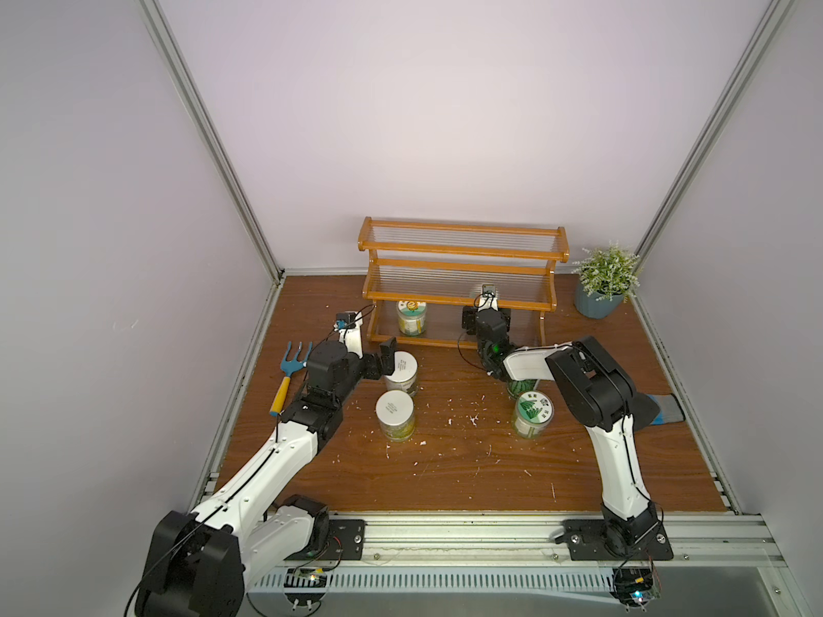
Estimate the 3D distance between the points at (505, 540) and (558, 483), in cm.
16.6
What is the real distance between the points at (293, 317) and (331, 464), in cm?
48.6
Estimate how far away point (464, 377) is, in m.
0.983
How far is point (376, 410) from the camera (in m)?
0.829
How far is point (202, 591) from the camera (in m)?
0.393
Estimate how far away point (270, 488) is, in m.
0.491
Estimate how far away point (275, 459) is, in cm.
51.5
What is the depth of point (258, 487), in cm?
47.5
